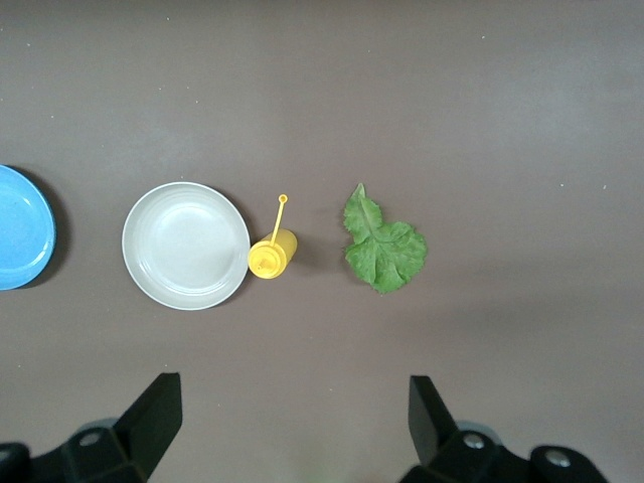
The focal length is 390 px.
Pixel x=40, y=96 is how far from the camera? It's about 58.7cm away.
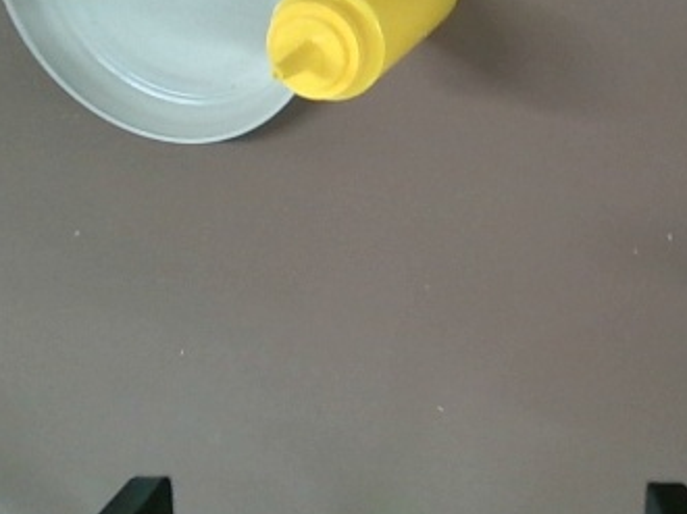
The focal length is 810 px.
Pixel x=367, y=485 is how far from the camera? It's about 61.6cm away.
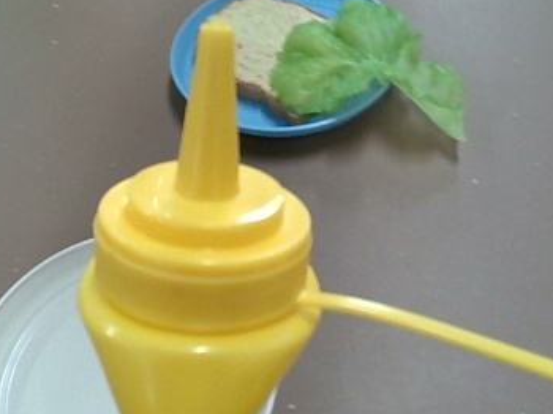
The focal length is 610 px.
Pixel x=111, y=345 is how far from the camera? It's about 9.8cm away.
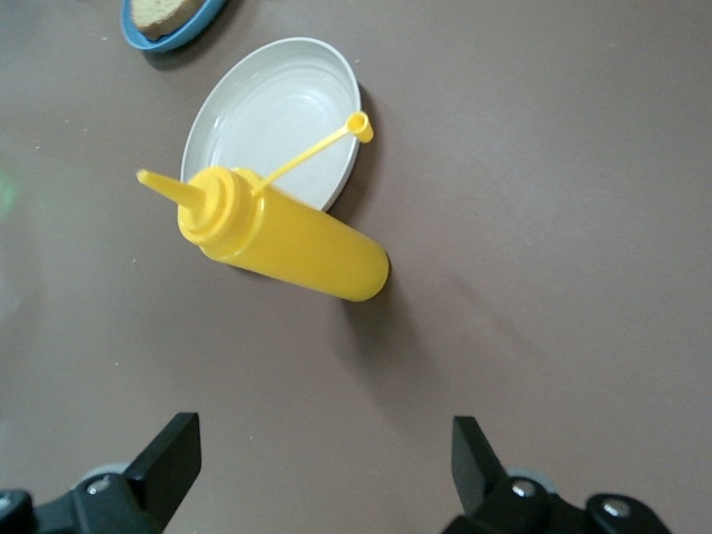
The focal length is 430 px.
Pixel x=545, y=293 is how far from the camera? It's about 25.9cm away.
